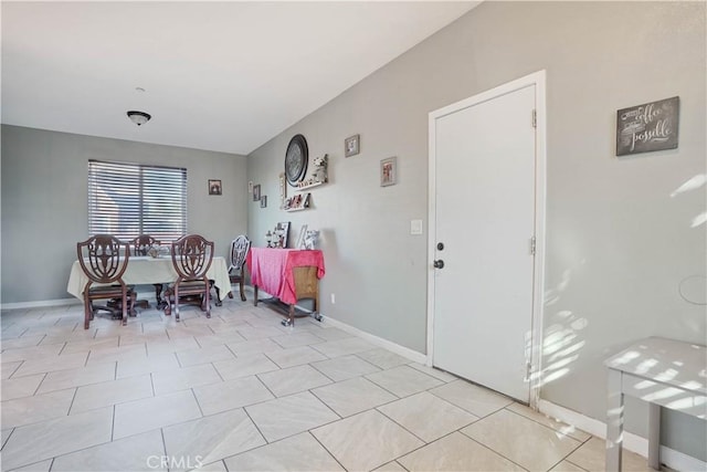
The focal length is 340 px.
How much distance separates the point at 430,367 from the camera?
2711mm

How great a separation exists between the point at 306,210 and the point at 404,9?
2703mm

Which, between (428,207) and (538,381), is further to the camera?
(428,207)

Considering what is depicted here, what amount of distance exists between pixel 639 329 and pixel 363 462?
1448mm

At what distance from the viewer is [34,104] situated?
409cm

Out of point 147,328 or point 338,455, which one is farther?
point 147,328

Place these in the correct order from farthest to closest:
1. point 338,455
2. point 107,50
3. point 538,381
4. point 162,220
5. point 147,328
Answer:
point 162,220, point 147,328, point 107,50, point 538,381, point 338,455

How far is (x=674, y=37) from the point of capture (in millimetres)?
1522

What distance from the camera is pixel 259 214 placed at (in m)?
6.16

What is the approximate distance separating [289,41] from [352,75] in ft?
2.67

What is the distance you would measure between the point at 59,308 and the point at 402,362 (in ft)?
16.7

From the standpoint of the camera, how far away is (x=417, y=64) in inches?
113

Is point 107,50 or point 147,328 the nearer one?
point 107,50

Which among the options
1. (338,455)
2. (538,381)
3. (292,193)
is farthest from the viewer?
(292,193)

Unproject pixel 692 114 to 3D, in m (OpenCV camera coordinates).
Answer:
(1.47, -0.53, 1.47)

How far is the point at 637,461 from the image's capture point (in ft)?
5.14

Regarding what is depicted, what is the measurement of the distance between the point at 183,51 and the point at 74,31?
0.76 metres

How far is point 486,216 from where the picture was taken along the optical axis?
2322mm

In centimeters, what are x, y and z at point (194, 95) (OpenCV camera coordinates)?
(-179, -159, 385)

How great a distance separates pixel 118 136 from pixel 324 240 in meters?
3.99

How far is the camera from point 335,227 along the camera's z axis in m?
3.97

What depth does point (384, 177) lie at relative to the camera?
3.17 meters

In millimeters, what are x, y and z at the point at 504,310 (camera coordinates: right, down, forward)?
(984, 483, 2221)
